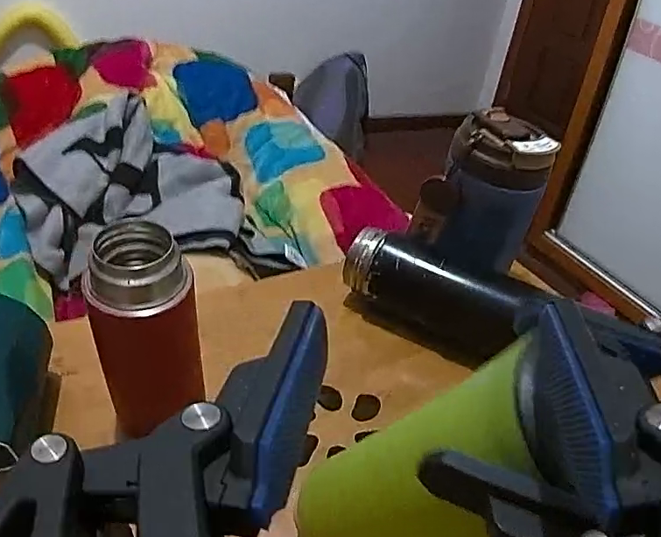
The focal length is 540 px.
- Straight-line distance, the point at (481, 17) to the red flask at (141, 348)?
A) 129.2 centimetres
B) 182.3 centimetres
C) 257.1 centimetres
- C
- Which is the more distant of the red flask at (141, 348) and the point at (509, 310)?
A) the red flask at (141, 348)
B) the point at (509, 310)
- B
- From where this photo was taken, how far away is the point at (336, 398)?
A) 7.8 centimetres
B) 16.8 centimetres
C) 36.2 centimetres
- C
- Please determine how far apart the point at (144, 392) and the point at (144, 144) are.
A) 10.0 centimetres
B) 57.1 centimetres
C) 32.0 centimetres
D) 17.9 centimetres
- B
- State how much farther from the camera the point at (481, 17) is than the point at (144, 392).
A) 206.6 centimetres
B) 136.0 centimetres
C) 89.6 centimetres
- A
